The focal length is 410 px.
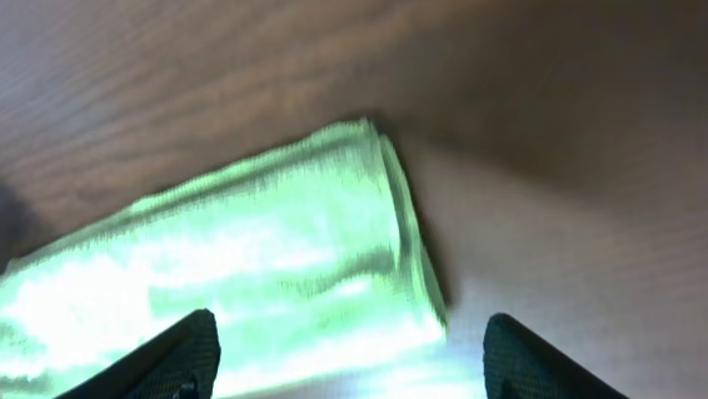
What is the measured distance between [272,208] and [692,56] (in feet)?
0.57

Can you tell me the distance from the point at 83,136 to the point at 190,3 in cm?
11.7

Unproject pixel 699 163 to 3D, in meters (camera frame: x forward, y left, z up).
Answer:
(0.150, -0.128, 0.013)

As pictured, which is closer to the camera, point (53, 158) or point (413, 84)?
point (413, 84)

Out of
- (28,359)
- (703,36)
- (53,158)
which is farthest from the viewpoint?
(53,158)

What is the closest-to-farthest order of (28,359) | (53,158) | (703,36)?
1. (703,36)
2. (28,359)
3. (53,158)

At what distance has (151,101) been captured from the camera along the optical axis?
0.25 m

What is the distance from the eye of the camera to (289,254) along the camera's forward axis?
183 millimetres

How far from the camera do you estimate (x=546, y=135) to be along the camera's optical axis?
0.17 metres

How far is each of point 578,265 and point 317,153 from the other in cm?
11.9

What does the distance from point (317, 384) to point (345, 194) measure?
0.340 ft

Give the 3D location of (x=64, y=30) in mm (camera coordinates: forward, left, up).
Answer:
(274, 201, 117)

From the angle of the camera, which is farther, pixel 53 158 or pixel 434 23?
pixel 53 158

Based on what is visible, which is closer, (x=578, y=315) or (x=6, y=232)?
(x=578, y=315)

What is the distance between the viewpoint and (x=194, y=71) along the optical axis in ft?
0.77

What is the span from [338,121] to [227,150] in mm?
68

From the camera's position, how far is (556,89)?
0.548 ft

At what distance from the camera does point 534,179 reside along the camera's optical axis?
0.17 m

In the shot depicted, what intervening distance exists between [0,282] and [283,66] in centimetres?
22.6

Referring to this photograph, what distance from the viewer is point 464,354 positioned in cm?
18.0

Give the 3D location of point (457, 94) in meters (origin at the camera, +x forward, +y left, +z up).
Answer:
(0.181, -0.046, 0.047)

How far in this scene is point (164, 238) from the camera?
20.1 cm

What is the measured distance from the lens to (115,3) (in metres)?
0.26
